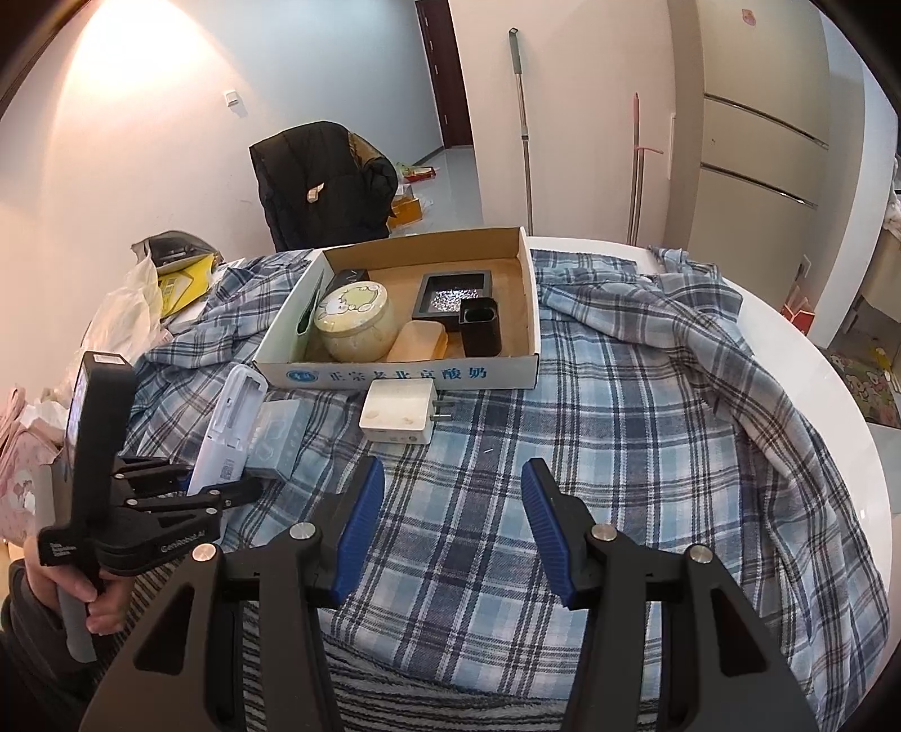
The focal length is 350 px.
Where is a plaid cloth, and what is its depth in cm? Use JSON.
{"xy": [620, 451], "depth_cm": 21.1}
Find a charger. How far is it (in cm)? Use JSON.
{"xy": [400, 411], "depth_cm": 23.7}
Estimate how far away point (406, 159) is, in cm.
305.4
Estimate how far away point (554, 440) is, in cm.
22.6
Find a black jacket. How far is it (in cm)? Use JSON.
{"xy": [321, 181], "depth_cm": 124.2}
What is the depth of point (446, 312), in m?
0.298
